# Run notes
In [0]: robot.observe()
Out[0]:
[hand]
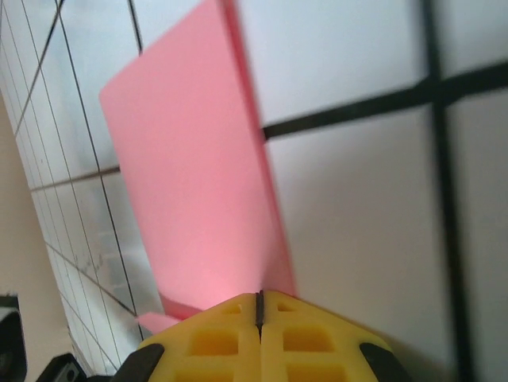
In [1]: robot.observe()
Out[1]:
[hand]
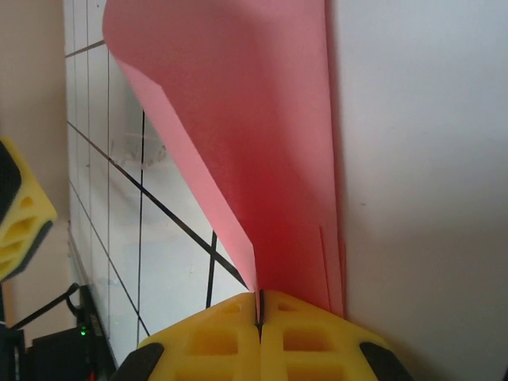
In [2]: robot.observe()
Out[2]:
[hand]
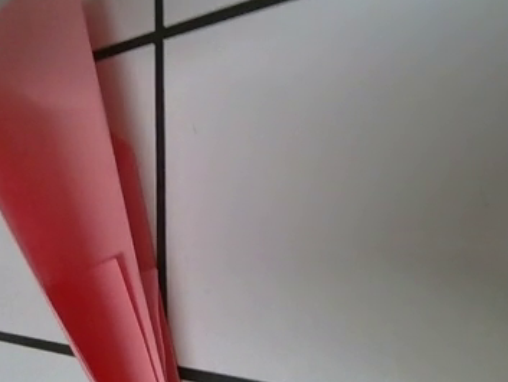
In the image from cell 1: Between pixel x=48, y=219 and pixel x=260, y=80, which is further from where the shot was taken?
That's pixel x=48, y=219.
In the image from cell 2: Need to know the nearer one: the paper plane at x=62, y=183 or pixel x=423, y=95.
Pretty sure it's pixel x=423, y=95.
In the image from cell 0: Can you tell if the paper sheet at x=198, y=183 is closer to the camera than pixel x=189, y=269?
yep
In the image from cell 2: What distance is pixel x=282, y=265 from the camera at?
14.5 cm or so.
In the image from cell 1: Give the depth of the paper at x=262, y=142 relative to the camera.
It's about 8.2 cm away.
